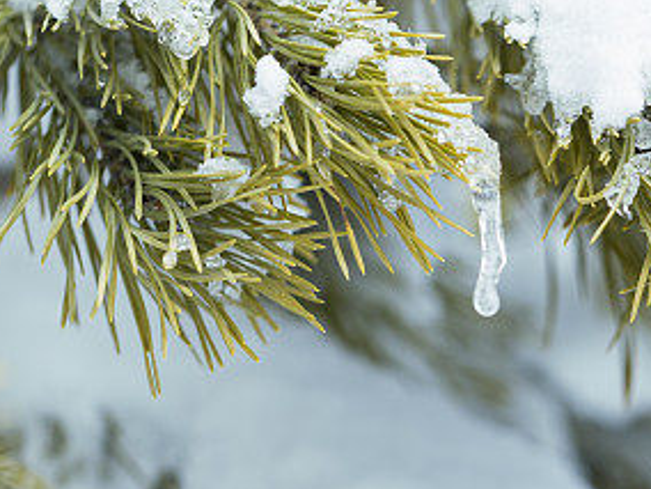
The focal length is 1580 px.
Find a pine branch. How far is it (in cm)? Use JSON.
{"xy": [193, 76], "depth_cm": 39.2}
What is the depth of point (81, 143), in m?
0.423
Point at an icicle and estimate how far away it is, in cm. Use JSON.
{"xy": [484, 207], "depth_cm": 40.7}
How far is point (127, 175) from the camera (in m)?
0.415
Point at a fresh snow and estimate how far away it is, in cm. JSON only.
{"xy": [583, 30], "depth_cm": 40.1}
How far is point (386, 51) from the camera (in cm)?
39.6
